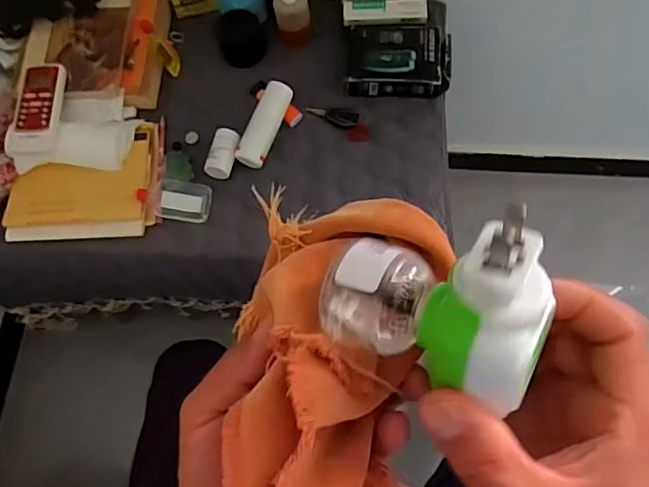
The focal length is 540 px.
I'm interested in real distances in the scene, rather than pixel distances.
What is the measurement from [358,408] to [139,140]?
604 millimetres

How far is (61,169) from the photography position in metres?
0.70

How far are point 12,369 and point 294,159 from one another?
0.86 meters

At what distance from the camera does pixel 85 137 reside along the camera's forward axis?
0.70 m

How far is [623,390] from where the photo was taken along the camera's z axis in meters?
0.20

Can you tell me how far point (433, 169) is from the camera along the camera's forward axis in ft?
2.31

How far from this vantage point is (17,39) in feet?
2.49

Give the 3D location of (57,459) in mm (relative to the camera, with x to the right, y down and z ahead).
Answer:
(-593, 482, 1194)

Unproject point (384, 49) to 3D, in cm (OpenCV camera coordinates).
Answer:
(8.1, -26.2, 72.6)

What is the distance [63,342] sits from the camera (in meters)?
1.21

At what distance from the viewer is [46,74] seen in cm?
71.3

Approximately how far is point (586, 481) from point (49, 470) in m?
1.28

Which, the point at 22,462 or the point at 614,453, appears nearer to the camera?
the point at 614,453

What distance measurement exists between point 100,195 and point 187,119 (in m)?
0.16

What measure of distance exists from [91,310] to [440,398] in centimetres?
94.2

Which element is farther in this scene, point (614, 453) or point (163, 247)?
point (163, 247)

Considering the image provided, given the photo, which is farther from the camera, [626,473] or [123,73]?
[123,73]

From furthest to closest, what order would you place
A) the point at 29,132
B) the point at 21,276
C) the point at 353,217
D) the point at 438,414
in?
the point at 21,276, the point at 29,132, the point at 353,217, the point at 438,414

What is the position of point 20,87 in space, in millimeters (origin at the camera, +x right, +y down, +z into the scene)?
(-400, -205, 706)

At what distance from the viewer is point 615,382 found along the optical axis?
0.21 m

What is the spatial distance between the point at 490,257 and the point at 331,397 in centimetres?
8.5

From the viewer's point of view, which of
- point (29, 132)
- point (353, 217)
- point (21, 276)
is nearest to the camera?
point (353, 217)

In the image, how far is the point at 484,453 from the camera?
0.19 meters
